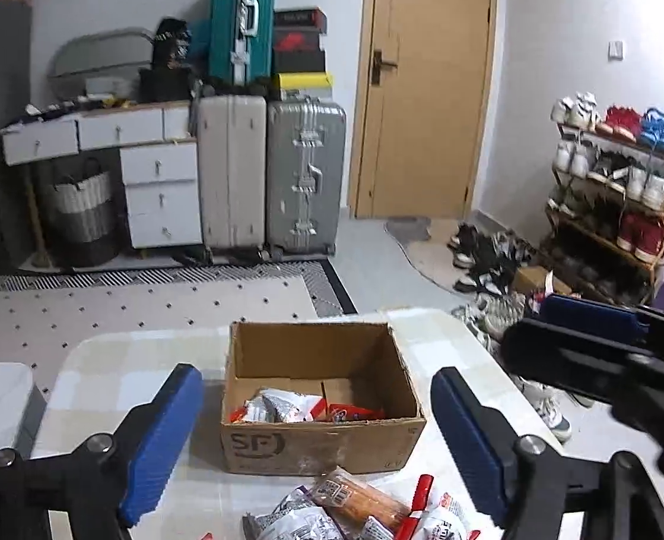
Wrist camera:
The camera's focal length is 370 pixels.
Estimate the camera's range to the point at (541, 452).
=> Estimated at 6.9 centimetres.
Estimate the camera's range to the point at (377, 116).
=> Estimated at 235.6 centimetres.
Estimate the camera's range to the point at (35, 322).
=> Estimated at 128.7 centimetres.
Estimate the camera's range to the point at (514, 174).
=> Estimated at 242.9 centimetres.
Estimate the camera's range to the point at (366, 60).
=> Estimated at 213.7 centimetres.
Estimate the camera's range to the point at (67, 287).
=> Estimated at 156.1 centimetres.
